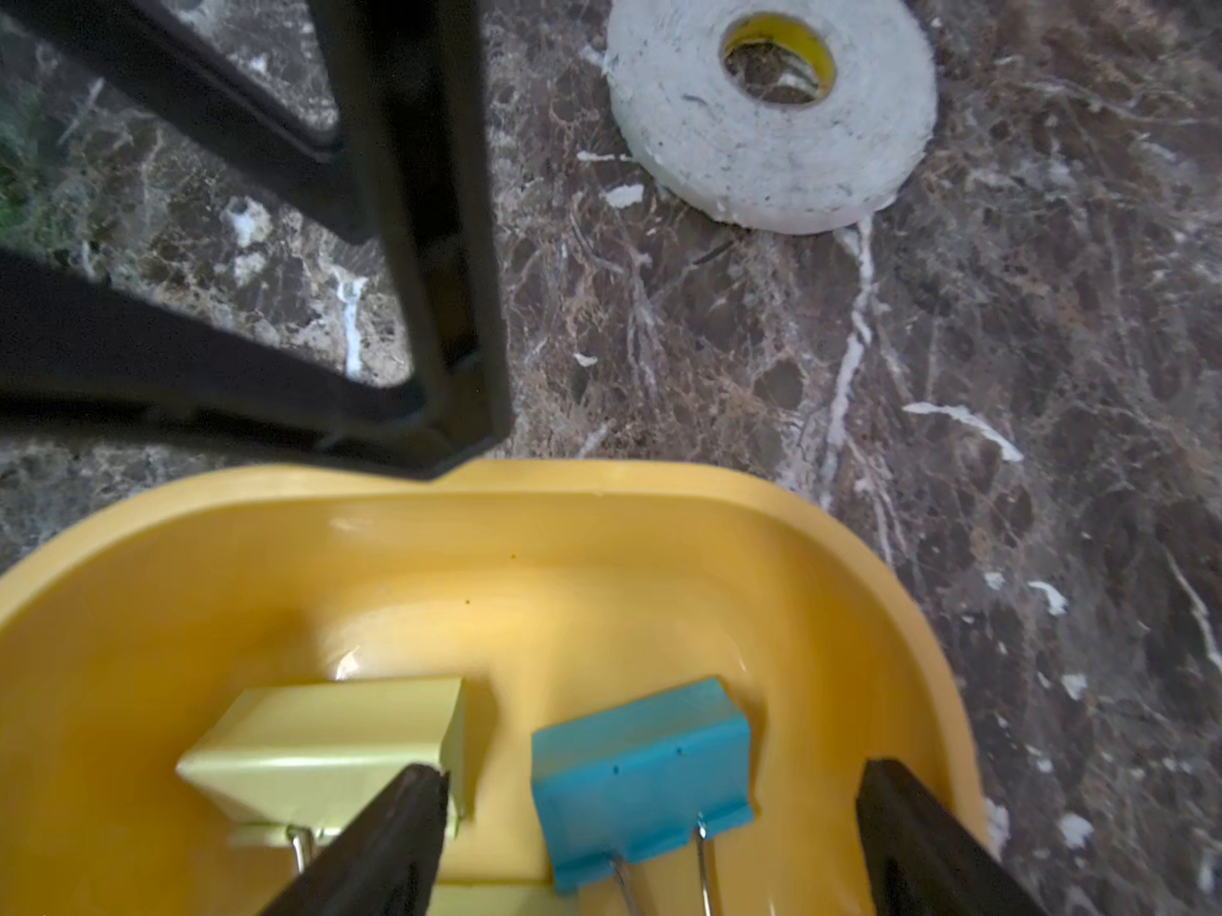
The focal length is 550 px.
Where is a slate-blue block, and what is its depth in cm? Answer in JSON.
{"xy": [637, 770], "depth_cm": 12.6}
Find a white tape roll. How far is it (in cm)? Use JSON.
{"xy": [793, 170], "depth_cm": 18.4}
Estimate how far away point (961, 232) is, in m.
0.199
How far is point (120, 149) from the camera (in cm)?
16.8
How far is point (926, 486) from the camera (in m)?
0.174
